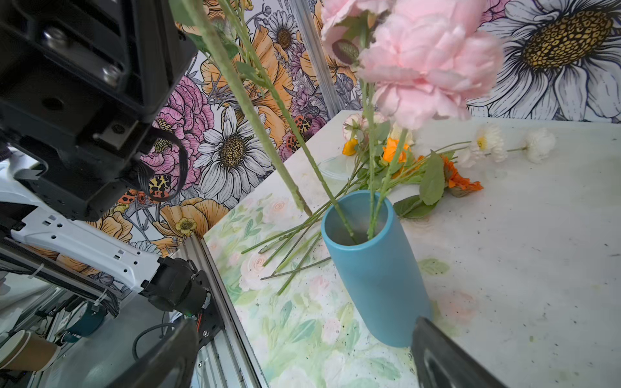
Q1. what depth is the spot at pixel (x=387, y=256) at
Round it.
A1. approx. 19 centimeters

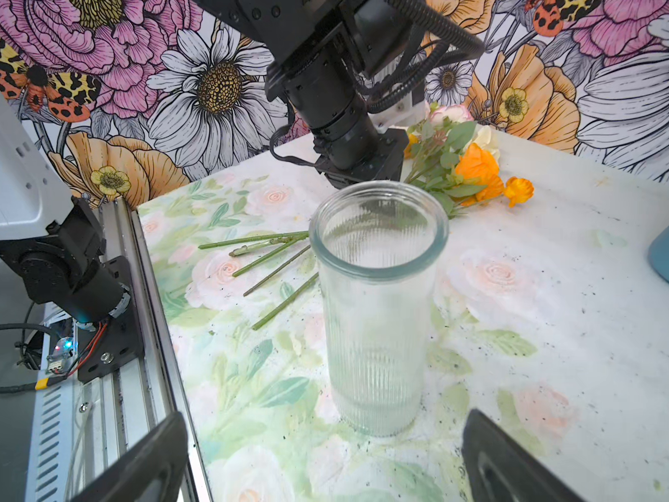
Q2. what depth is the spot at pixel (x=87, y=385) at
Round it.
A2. approx. 31 centimeters

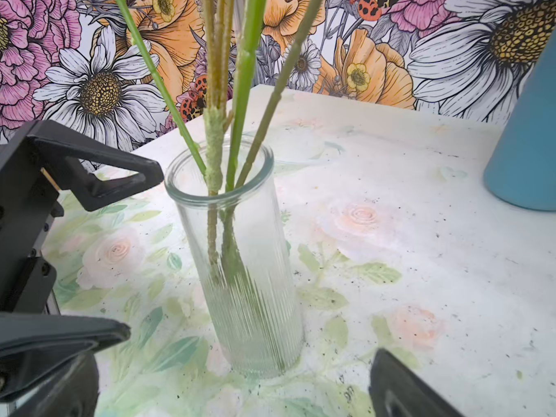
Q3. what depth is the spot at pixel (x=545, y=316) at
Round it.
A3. approx. 30 centimeters

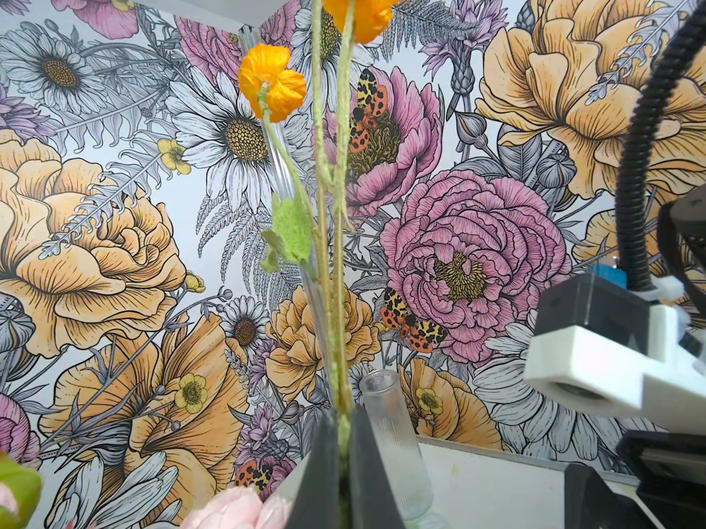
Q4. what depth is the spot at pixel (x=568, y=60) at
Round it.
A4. approx. 47 centimeters

